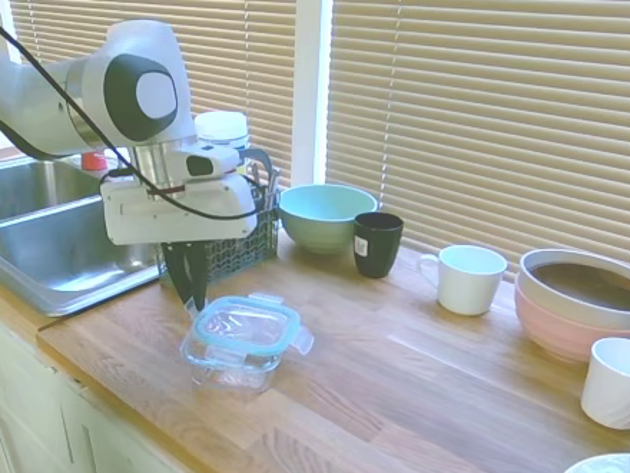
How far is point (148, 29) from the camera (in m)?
0.597
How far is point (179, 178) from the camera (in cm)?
64.9
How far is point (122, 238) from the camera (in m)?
0.732
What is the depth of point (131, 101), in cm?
54.1
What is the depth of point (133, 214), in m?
0.711
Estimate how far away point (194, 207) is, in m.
0.682
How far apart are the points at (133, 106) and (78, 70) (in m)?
0.065
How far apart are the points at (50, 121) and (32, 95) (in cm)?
3.2
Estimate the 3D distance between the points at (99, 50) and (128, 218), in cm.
21.3
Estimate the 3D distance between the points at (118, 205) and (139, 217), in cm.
3.2
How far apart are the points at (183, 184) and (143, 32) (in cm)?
16.9
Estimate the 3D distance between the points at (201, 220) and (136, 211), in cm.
9.1
